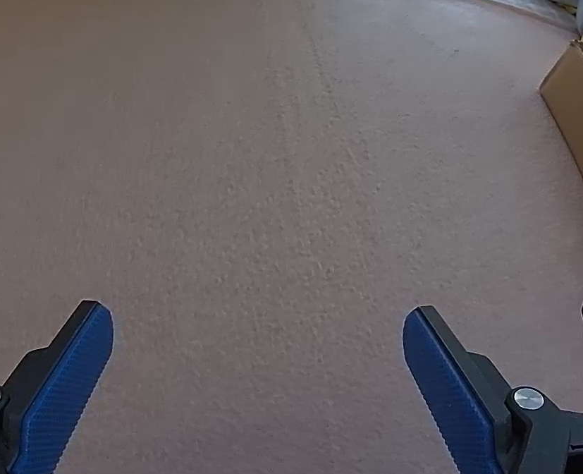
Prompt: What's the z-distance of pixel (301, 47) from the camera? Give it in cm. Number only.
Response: 31.5

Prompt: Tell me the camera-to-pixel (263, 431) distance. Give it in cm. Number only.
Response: 19.2

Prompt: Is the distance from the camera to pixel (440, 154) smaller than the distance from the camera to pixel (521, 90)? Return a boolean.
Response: true

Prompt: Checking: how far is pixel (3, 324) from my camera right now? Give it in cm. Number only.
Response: 18.4

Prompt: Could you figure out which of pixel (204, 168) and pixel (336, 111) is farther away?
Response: pixel (336, 111)

